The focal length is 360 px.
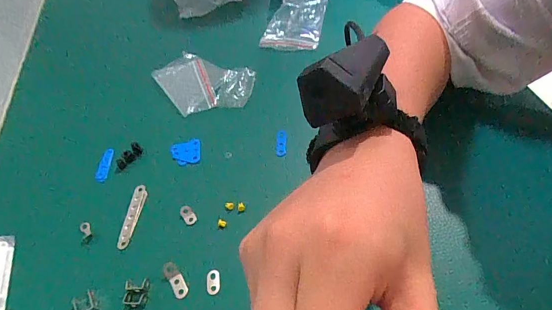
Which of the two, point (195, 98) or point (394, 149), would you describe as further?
point (195, 98)

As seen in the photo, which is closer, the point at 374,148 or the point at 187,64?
the point at 374,148

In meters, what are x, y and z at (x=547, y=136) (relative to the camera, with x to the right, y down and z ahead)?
(0.261, -0.017, 0.322)

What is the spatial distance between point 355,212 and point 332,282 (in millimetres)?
27

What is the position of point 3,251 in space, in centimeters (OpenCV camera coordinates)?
(-24.1, 8.6, 34.9)

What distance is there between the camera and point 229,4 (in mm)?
530

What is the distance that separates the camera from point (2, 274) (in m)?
0.34

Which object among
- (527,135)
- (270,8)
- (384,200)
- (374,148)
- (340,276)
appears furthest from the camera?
(270,8)

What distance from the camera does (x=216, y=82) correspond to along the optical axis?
44.7 cm

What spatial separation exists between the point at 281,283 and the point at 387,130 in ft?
0.35

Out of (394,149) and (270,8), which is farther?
(270,8)

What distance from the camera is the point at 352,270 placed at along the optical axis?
0.401 ft

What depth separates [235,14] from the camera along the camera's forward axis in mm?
548

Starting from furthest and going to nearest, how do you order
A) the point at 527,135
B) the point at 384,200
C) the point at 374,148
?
the point at 527,135 → the point at 374,148 → the point at 384,200

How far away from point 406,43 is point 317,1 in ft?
0.76

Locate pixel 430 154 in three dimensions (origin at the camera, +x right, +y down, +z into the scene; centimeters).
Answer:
(15.3, 0.0, 34.1)

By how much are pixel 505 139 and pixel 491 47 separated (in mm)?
93

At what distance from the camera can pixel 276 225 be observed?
142 mm

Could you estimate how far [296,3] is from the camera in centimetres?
51.2

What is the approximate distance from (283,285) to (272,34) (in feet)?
1.38

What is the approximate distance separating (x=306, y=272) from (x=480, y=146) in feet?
0.95

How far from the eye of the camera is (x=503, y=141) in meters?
0.33

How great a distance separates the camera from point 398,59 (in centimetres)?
33.4
